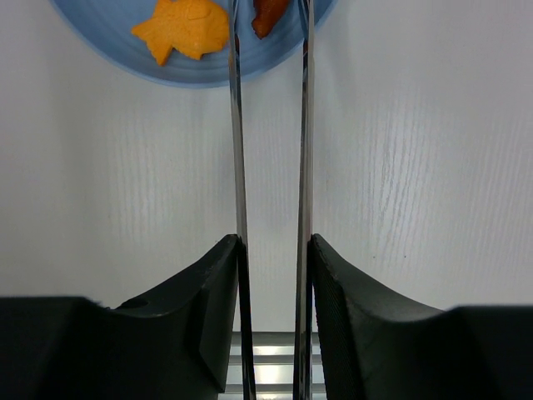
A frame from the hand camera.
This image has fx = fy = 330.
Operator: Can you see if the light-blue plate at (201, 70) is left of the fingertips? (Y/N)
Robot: Y
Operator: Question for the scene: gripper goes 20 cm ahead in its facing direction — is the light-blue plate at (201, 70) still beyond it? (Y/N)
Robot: N
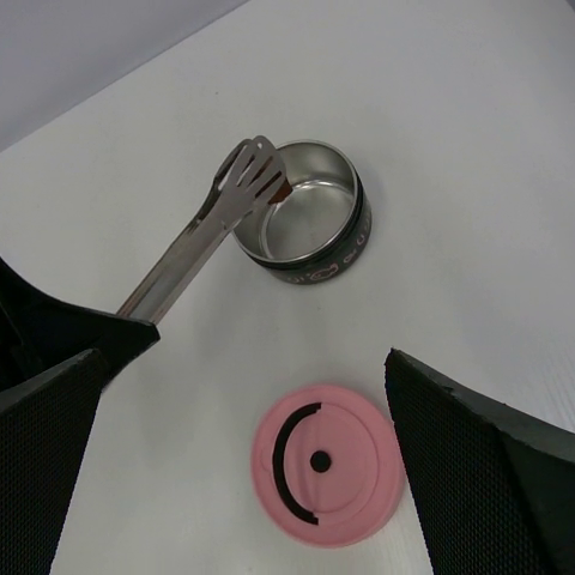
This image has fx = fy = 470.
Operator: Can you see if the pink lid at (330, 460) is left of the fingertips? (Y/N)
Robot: N
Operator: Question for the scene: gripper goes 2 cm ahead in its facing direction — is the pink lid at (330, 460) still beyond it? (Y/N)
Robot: Y
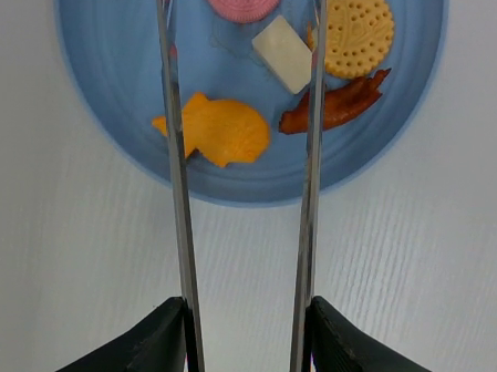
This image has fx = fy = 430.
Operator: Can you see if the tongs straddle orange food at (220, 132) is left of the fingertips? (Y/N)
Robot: Y
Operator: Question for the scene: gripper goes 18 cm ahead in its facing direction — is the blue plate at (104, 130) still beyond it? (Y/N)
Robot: N
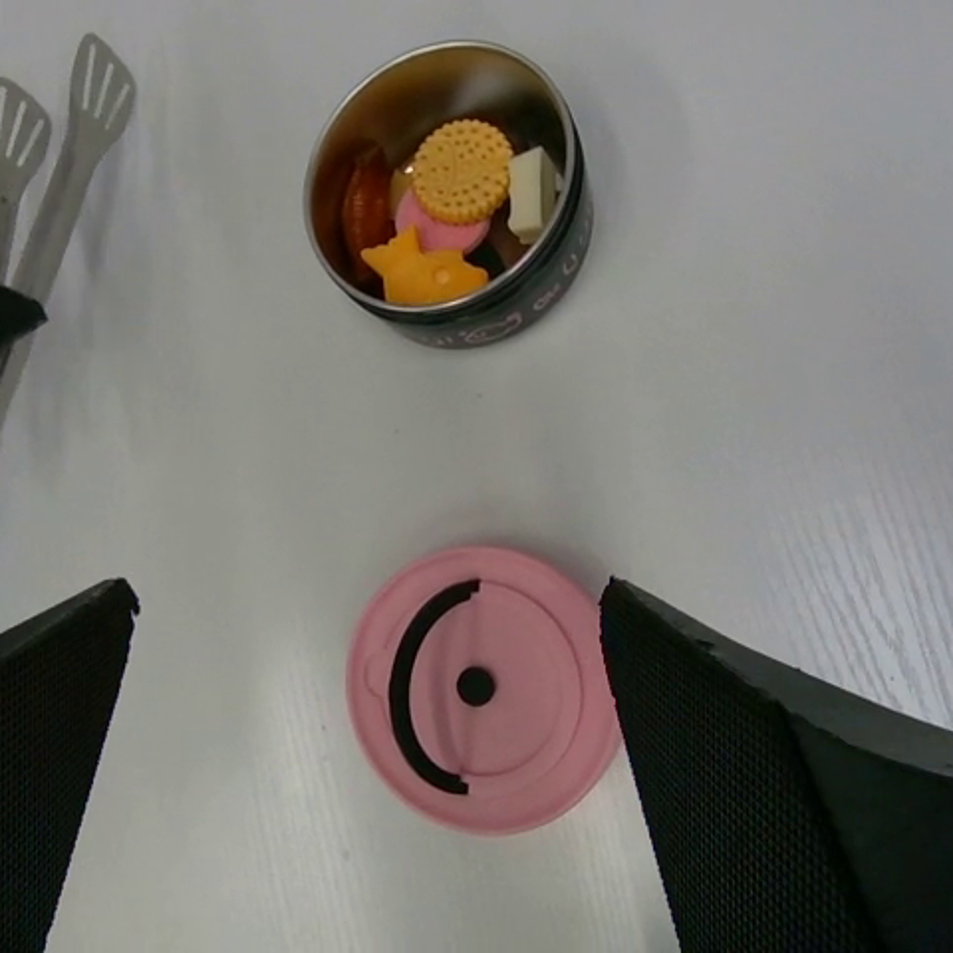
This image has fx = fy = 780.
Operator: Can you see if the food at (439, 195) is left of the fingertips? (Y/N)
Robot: N
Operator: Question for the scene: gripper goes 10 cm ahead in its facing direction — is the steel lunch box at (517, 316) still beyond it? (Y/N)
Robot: Y
